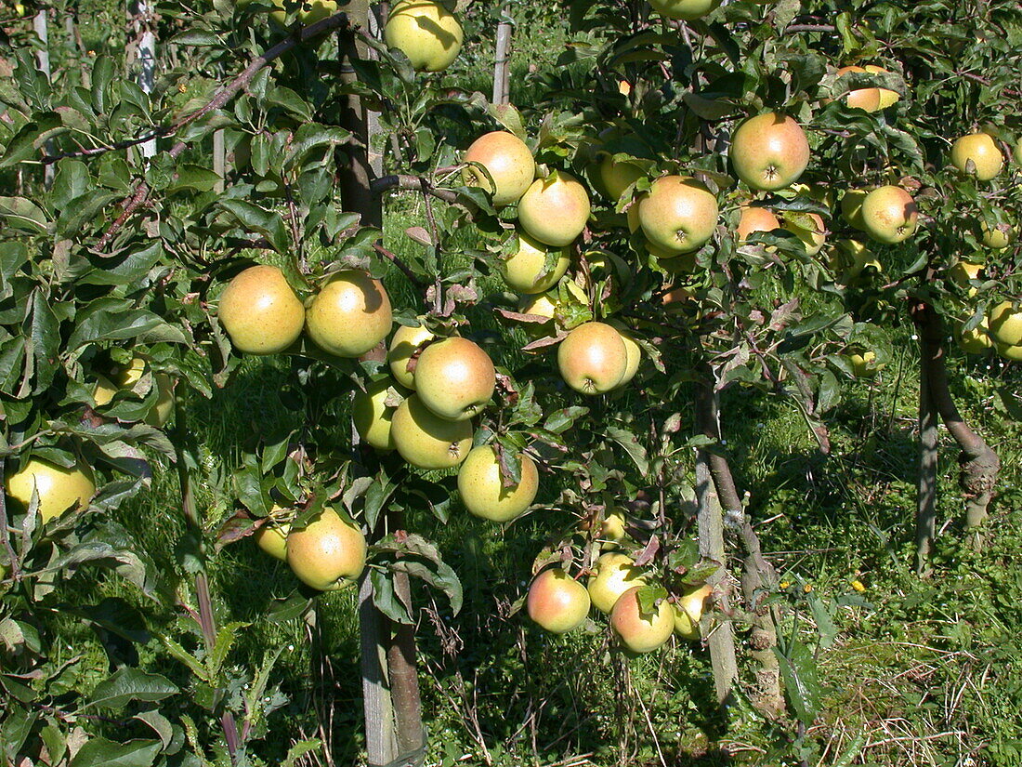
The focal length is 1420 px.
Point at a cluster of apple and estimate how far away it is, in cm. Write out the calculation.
Pixel: (613, 602)
Edge pixels: (530, 590), (701, 614)
Apparent size = √((701 - 530)² + (614 - 590)²) = 173 px
True size ≈ 18.6 cm
Depth = focal length × true size / apparent size = 1420 × 18.6 / 173 = 152.7 cm
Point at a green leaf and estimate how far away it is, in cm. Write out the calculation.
Pixel: (130, 689)
Edge pixels: (89, 696), (176, 685)
Apparent size = √((176 - 89)² + (696 - 685)²) = 88 px
True size ≈ 7.6 cm
Depth = focal length × true size / apparent size = 1420 × 7.6 / 88 = 122.6 cm
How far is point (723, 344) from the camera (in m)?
1.487
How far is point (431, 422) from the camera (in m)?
1.304
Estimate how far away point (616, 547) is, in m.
1.581
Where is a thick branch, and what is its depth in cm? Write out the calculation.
Pixel: (218, 103)
Edge pixels: (96, 244), (346, 13)
Apparent size = √((346 - 96)² + (244 - 13)²) = 340 px
True size ≈ 29.7 cm
Depth = focal length × true size / apparent size = 1420 × 29.7 / 340 = 124.0 cm
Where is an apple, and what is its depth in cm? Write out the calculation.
Pixel: (261, 310)
Edge pixels: (243, 271), (279, 350)
Apparent size = √((279 - 243)² + (350 - 271)²) = 87 px
True size ≈ 7.3 cm
Depth = focal length × true size / apparent size = 1420 × 7.3 / 87 = 119.1 cm
